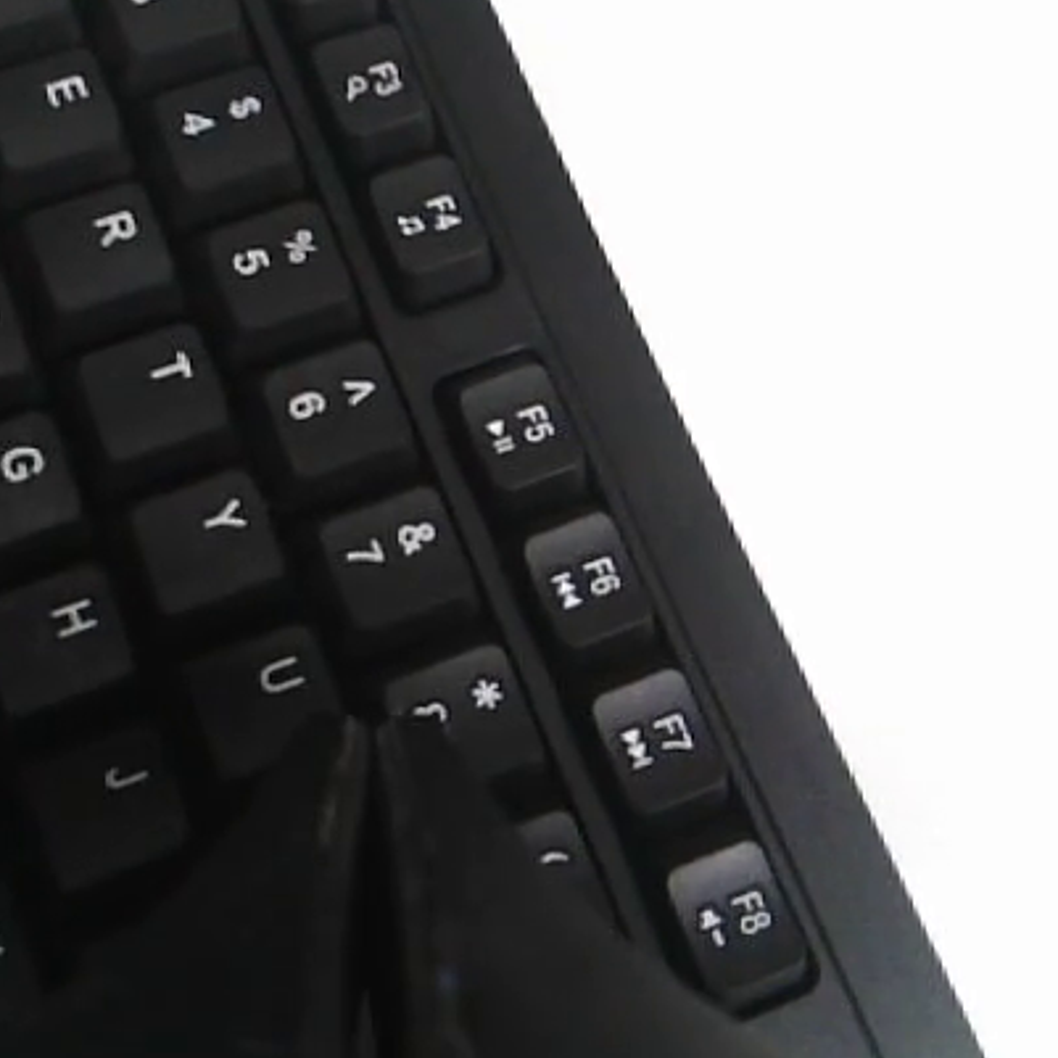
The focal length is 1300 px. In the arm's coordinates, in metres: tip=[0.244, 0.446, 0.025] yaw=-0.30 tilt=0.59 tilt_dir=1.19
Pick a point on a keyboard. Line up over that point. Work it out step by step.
Keyboard: at (59, 394)
Going straight down, the gripper lands at: (359, 873)
Gap right in the picture ≈ -0.035 m
Gap up in the picture ≈ 0.052 m
Picture right, in the arm's axes = (cos(yaw), sin(yaw)) = (cos(-0.30), sin(-0.30)) = (0.955, -0.296)
Picture up, in the arm's axes = (-sin(yaw), cos(yaw)) = (0.296, 0.955)
Move = gap right · picture right + gap up · picture up = -0.035 · (0.955, -0.296) + 0.052 · (0.296, 0.955) = (-0.018, 0.060) m
Goal = tip + move = (0.244, 0.446) + (-0.018, 0.060) = (0.226, 0.506) m
Distance to move = √((-0.018)² + 0.060²) = 0.063 m
Already lined up (within 0.02 m)? 0.063 ≥ 0.02, so no
